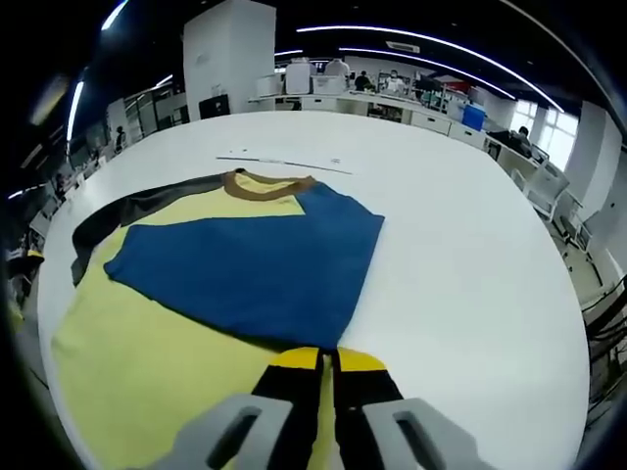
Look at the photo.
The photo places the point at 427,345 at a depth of 0.122 metres.
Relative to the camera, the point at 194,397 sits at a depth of 0.089 metres.
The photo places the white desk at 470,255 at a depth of 0.185 metres.
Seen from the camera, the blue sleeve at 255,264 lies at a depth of 0.161 metres.
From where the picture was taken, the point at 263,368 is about 0.110 metres away.
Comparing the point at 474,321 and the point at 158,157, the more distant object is the point at 158,157.
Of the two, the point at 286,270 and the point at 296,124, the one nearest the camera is the point at 286,270.
